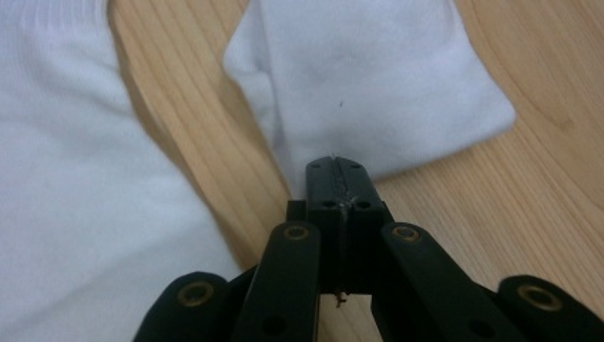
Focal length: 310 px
| the surface at (x=567, y=94) rearward offset from the surface at (x=76, y=237) | 46 mm |
| greater camera distance (the surface at (x=312, y=258), the surface at (x=398, y=146)) | The surface at (x=398, y=146) |
| closer to viewer the surface at (x=308, y=33) vs the surface at (x=408, y=261) | The surface at (x=408, y=261) |
| distance camera to the surface at (x=131, y=292) | 95 mm |
| measured distance the surface at (x=312, y=258) to the surface at (x=308, y=33) | 71 mm |
